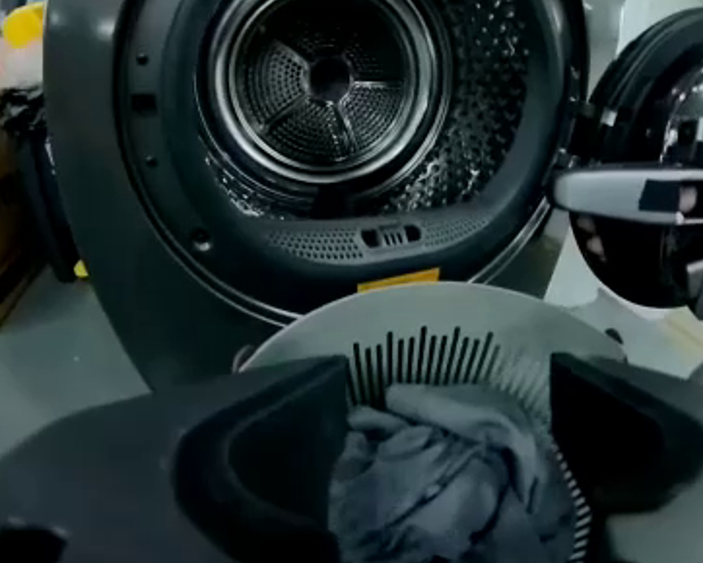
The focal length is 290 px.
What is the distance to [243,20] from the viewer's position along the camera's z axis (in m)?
0.46

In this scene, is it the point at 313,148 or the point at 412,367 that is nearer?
the point at 412,367

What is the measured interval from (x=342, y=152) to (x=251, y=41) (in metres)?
0.33

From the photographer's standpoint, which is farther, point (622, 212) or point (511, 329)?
point (511, 329)

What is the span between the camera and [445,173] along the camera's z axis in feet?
2.01

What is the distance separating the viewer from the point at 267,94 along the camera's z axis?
0.57 m

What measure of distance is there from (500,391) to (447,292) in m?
0.16

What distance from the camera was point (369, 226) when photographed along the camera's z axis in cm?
33.6

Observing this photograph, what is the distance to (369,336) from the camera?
0.33m

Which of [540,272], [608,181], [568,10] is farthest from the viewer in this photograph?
[540,272]

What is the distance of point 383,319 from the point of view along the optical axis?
323 mm

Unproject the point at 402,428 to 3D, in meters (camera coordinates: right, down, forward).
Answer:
(0.049, 0.164, 0.319)

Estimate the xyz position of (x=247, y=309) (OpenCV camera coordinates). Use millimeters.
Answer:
(-99, 28, 294)

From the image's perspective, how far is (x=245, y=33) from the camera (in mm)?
486

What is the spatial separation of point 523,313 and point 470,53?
559mm

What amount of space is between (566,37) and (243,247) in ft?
1.34

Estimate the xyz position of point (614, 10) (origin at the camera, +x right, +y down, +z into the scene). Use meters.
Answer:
(0.301, -0.328, 0.160)

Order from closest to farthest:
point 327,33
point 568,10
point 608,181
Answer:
point 608,181
point 568,10
point 327,33

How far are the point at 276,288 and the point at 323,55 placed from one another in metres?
0.54

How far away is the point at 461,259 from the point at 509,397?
18.7cm

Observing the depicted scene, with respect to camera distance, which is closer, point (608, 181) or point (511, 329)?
point (608, 181)

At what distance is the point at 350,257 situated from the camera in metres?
0.32

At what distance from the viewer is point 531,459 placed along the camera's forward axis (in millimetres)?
226
